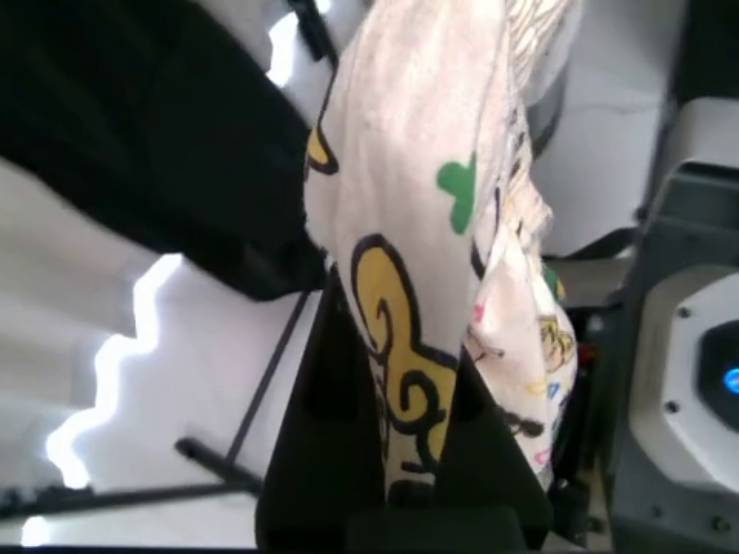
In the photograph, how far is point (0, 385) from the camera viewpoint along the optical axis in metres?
1.03

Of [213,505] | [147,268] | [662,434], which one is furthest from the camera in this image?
[147,268]

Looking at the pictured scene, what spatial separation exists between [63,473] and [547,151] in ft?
4.33

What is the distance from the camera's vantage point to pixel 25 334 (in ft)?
3.54

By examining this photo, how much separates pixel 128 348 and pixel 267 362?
0.37 m

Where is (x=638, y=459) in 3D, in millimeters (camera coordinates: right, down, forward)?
(169, 116, 329)

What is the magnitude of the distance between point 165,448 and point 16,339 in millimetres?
419

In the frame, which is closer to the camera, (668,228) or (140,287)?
(668,228)

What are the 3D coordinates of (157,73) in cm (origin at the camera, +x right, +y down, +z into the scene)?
(-17.2, -16.6, 39.3)

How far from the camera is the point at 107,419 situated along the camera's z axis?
1136 mm

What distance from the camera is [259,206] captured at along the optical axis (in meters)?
0.55

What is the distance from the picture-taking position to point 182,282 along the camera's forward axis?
1.24 m

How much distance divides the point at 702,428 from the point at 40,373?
4.167 feet

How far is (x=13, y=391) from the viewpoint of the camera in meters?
1.06

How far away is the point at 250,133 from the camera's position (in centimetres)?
47.6

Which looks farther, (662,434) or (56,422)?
(56,422)

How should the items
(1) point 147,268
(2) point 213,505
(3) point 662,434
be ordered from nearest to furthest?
(3) point 662,434 → (2) point 213,505 → (1) point 147,268

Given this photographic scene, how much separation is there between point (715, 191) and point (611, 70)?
959 mm

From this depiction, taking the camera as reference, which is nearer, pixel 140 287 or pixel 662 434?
pixel 662 434

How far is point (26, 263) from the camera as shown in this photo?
1024 mm

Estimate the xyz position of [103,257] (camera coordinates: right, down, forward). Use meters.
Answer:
(-0.667, -0.048, 1.203)

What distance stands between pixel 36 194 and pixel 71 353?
40.3 centimetres

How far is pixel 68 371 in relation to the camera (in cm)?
116.5
